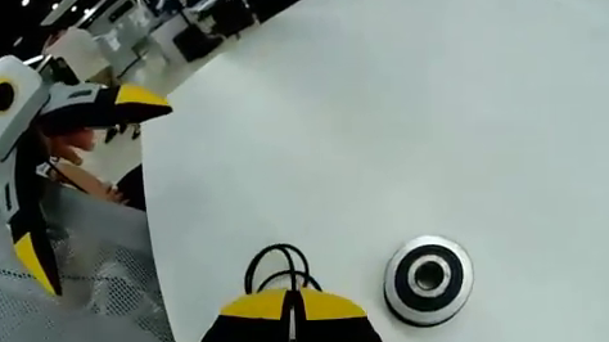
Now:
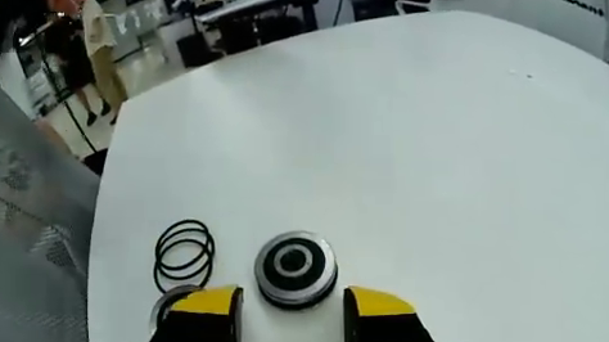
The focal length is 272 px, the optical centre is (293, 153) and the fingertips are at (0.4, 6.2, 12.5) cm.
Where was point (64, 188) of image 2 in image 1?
[108, 235]
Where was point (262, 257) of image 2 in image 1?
[391, 275]
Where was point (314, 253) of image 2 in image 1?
[450, 263]
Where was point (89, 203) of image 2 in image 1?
[143, 246]
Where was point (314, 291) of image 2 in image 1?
[458, 304]
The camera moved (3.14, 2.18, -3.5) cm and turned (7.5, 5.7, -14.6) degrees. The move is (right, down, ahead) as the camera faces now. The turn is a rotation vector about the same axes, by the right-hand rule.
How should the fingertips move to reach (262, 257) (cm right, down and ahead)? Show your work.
Match in image 1: (391, 275)
Lens distortion: too large to triangulate
Depth ≈ 13.6 cm
Right of the camera ≈ -1.6 cm
Down from the camera ≈ 5.5 cm
From the fingertips = (right, down, depth) - fingertips = (-1.6, 5.5, 13.6) - (0.4, 6.2, 12.5) = (-2.0, -0.7, 1.1) cm
Would closing now pinch that exact spot? maybe
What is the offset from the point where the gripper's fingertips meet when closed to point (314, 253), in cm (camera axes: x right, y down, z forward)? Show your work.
Match in image 1: (450, 263)
Lens distortion: too large to triangulate
Depth ≈ 13.2 cm
Right of the camera ≈ 1.1 cm
Down from the camera ≈ 5.1 cm
From the fingertips = (right, down, depth) - fingertips = (1.1, 5.1, 13.2) - (0.4, 6.2, 12.5) = (0.7, -1.1, 0.7) cm
Would closing now pinch that exact spot? maybe
